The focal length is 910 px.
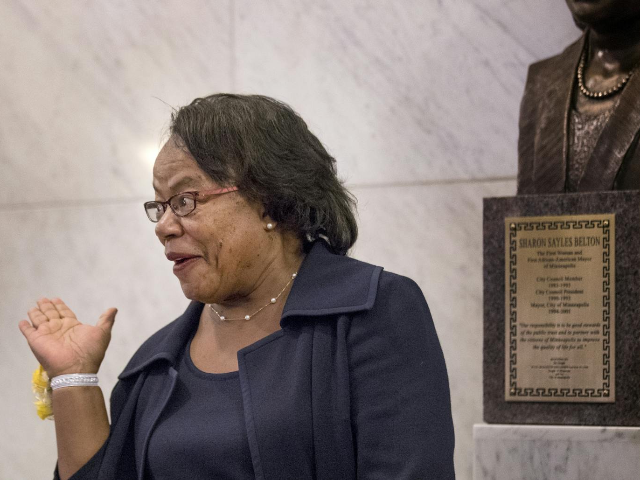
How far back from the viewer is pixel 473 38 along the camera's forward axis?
11.0 feet

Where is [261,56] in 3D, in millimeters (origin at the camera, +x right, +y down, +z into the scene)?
(-239, -750, 3735)

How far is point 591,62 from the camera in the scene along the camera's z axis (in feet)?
8.86

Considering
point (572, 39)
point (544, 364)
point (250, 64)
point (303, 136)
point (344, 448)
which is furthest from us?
point (250, 64)

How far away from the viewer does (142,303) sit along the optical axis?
12.7ft

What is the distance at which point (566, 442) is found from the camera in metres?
2.36

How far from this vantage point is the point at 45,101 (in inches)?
162

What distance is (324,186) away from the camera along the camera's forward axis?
6.75 ft

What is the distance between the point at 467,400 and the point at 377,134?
1.06 m

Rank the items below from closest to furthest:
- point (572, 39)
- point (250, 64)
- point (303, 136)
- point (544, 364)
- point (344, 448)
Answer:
point (344, 448) → point (303, 136) → point (544, 364) → point (572, 39) → point (250, 64)

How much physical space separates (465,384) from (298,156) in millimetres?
1550

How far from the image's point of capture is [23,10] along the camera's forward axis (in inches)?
165

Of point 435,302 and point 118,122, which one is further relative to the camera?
point 118,122

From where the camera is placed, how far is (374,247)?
11.4 ft

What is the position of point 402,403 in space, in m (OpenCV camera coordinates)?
(0.15, 0.30, 1.68)

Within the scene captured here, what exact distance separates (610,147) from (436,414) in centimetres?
114

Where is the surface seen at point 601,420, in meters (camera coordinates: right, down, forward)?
(0.73, 0.47, 2.36)

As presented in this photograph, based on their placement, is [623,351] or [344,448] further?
[623,351]

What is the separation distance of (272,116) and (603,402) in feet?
3.75

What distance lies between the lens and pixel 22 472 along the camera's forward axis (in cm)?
400

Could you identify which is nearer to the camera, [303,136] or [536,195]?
[303,136]

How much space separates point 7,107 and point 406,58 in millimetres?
1898

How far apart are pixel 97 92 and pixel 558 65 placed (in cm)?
211
